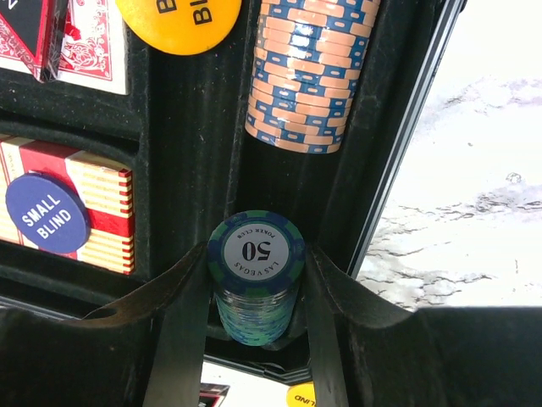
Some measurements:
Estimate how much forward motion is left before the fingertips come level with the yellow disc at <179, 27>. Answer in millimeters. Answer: Around 56 mm forward.
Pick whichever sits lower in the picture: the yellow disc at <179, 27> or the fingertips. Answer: In the picture, the fingertips appear lower than the yellow disc at <179, 27>.
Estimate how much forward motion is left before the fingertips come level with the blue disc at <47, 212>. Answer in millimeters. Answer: Around 29 mm forward.
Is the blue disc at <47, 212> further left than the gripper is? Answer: Yes
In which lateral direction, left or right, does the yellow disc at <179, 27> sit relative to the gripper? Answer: My answer: left.
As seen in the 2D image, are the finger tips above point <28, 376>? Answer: Yes.
